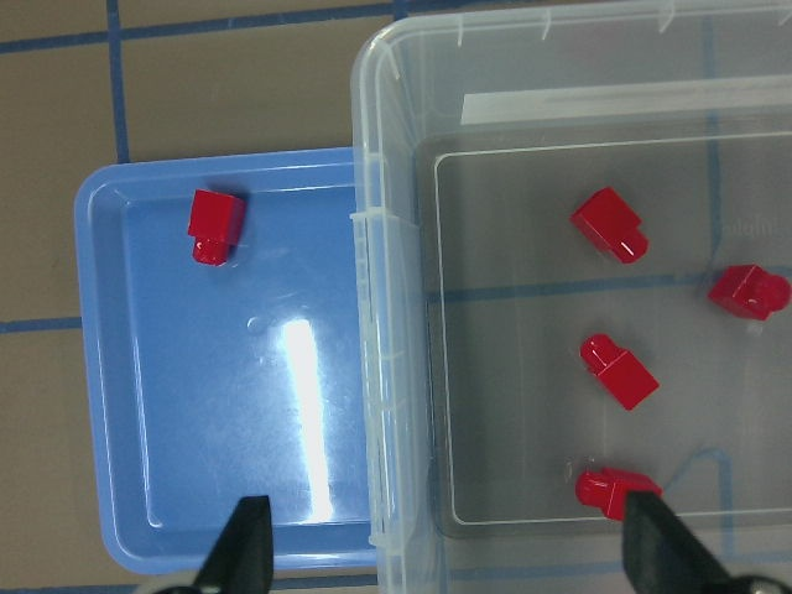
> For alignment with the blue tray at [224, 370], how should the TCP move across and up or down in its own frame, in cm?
16.3cm to the left / 3.9cm down
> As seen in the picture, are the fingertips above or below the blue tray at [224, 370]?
below
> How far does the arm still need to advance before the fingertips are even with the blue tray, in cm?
32.1cm
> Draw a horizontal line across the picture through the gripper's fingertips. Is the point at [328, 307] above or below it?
above
